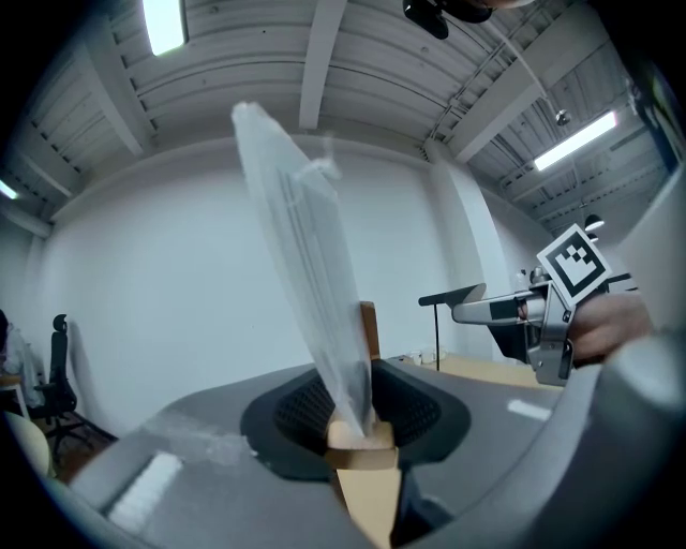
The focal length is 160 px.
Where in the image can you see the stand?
(312, 267)

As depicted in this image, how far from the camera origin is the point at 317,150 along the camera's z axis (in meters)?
1.18

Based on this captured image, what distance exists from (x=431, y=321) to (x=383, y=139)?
1.71 metres

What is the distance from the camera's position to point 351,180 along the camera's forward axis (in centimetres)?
118.8

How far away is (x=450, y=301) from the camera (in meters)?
0.53

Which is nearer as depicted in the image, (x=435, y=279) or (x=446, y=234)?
(x=435, y=279)

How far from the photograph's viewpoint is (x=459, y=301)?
48.8 cm

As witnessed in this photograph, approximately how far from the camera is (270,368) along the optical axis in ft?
2.62

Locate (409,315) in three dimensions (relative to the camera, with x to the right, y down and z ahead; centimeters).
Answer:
(43.7, 25.9, 107.9)

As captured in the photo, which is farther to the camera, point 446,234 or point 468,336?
point 446,234

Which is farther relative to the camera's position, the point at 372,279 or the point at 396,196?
the point at 396,196

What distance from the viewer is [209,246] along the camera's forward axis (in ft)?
2.74

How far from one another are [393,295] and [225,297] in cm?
105.4

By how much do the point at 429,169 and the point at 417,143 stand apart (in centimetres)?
37.8

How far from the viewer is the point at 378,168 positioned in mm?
1299

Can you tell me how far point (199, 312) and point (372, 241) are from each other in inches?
47.00

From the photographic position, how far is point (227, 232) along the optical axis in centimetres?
88.0

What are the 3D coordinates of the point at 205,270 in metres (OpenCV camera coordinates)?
(-0.862, -0.049, 0.802)
